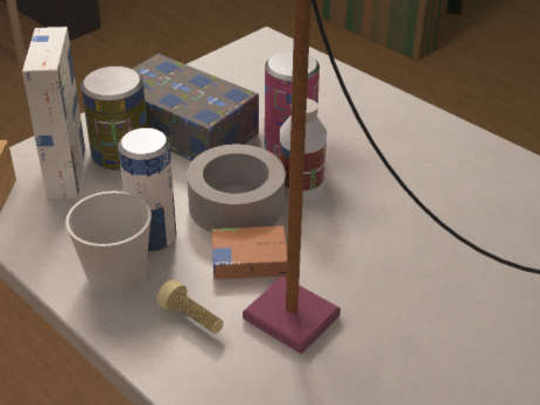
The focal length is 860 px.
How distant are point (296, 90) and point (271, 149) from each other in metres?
0.387

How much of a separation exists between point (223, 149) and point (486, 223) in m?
0.316

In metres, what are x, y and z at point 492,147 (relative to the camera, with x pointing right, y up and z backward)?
(0.284, 0.070, -1.107)

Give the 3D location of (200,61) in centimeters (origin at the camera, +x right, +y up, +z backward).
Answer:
(-10.4, 21.0, -127.2)

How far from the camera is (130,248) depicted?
0.847 m

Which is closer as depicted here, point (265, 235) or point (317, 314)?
point (317, 314)

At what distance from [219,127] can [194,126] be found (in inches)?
1.23

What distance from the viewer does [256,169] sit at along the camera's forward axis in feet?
3.339

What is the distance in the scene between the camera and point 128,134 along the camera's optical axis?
889mm

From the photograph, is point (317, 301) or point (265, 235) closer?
point (317, 301)

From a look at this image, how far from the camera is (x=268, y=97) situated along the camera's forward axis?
3.408 ft

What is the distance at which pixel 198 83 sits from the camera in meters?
1.105

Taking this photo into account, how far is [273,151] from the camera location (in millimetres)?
1080

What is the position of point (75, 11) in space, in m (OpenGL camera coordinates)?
(-0.604, 0.593, -2.637)

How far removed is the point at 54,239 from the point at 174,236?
0.137m

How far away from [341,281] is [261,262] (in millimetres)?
87

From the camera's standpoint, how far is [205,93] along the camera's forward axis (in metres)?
1.085

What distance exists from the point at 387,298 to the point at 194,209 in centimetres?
24.0

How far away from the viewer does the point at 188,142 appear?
1062mm

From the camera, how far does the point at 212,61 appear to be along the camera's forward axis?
127.2 centimetres
